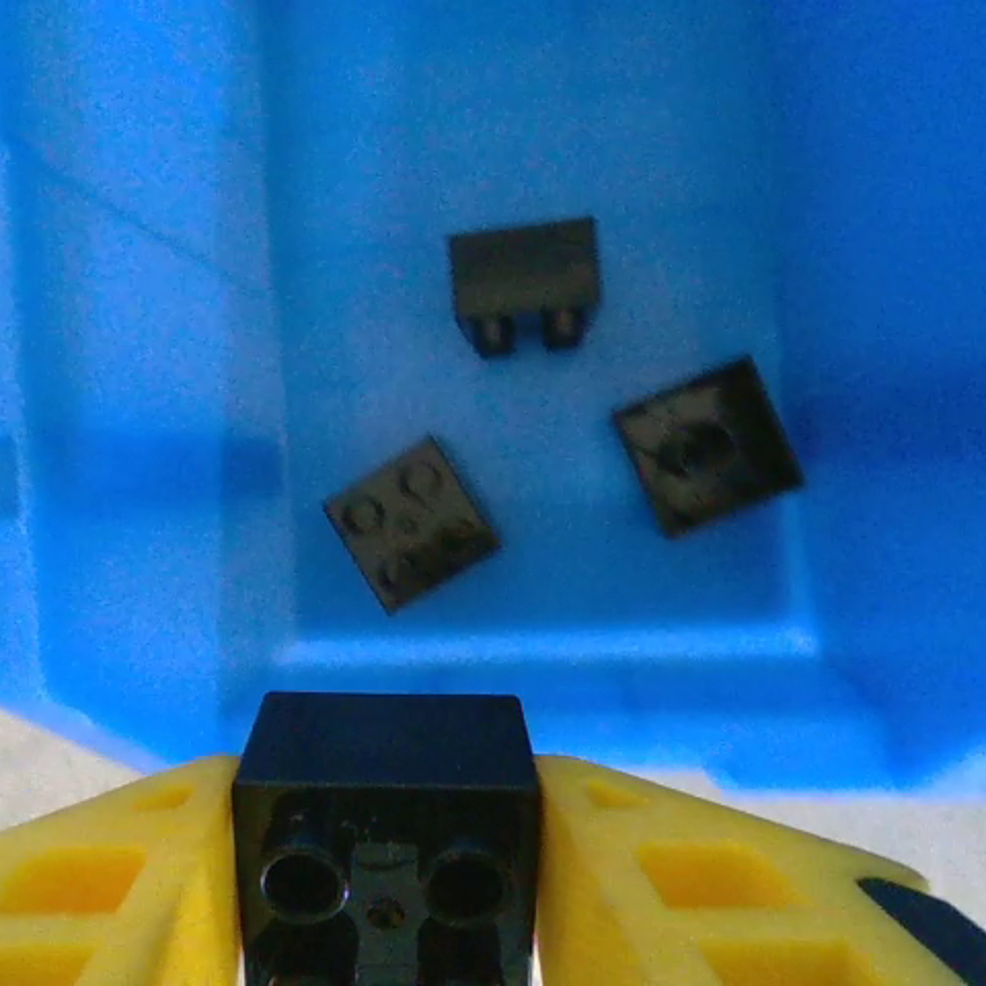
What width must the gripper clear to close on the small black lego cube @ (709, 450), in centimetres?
3.1cm
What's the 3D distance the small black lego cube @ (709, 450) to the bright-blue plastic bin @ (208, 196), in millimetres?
124mm
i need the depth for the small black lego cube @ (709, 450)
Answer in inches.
6.9in
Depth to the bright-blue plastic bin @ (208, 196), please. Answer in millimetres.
178mm
